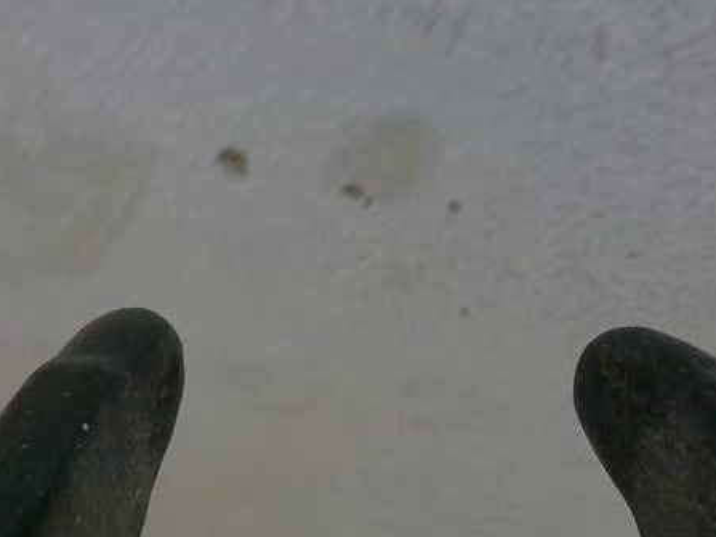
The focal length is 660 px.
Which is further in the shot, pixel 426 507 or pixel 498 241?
pixel 426 507

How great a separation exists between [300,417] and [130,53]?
0.12m

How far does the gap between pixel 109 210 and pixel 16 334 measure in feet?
0.18

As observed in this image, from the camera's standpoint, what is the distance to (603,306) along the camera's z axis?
0.20m

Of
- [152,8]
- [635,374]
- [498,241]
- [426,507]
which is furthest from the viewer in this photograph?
[426,507]

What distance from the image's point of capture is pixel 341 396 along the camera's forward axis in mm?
212

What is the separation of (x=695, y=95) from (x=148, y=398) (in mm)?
153

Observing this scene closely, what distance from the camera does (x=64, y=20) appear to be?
6.26 inches

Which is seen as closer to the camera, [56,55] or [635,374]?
[635,374]

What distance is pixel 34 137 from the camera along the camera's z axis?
0.567 feet

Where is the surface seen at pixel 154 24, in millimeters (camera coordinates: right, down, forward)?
(-50, -60, 160)

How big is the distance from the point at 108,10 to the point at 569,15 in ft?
0.36

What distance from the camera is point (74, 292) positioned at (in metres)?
0.20

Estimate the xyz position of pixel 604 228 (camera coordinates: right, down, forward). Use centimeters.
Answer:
(6.9, -1.1, 18.4)

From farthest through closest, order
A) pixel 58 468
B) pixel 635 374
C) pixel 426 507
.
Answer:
1. pixel 426 507
2. pixel 635 374
3. pixel 58 468

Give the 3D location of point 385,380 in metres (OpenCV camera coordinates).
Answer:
(0.009, 0.037, 0.210)

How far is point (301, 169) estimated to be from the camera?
0.583ft

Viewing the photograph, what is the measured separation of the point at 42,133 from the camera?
173mm

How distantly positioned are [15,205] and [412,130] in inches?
4.47

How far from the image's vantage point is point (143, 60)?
16.4 centimetres

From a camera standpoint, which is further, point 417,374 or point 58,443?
point 417,374

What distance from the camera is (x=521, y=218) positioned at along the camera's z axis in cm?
18.4
